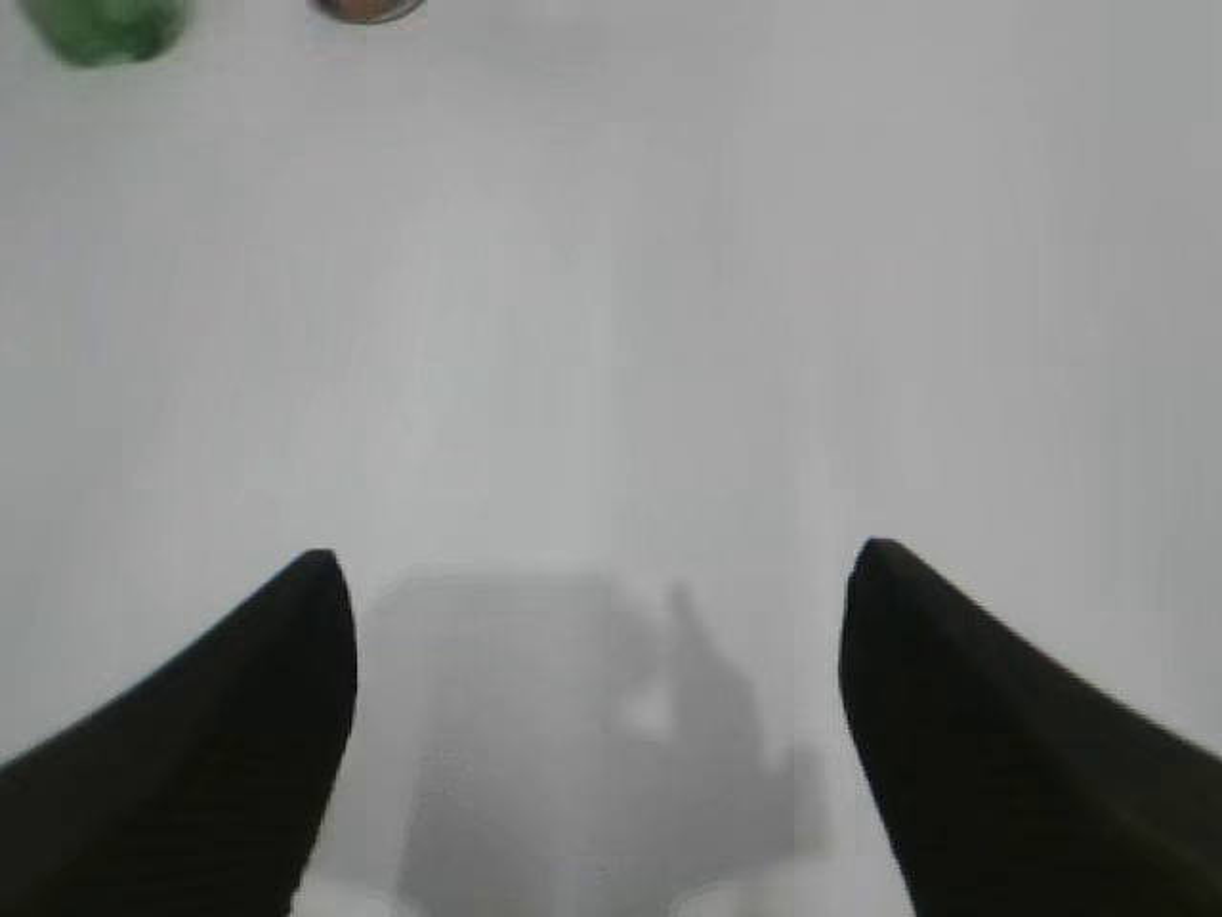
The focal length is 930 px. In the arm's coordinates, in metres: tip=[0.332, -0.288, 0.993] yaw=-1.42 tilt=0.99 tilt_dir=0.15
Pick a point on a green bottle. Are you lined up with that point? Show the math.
Green bottle: at (90, 33)
Going straight down, the gripper lands at: (593, 836)
Offset right in the picture ≈ -0.210 m
Offset up in the picture ≈ 0.312 m
Picture right, in the arm's axes = (cos(yaw), sin(yaw)) = (cos(-1.42), sin(-1.42)) = (0.150, -0.989)
Picture up, in the arm's axes = (-sin(yaw), cos(yaw)) = (0.989, 0.150)
Move = offset right × picture right + offset up × picture up = -0.210 × (0.150, -0.989) + 0.312 × (0.989, 0.150) = (0.277, 0.254) m
Goal = tip + move = (0.332, -0.288) + (0.277, 0.254) = (0.609, -0.034) m
Distance to move = √(0.277² + 0.254²) = 0.376 m
Lined up (within 0.02 m)? 0.376 ≥ 0.02, so no
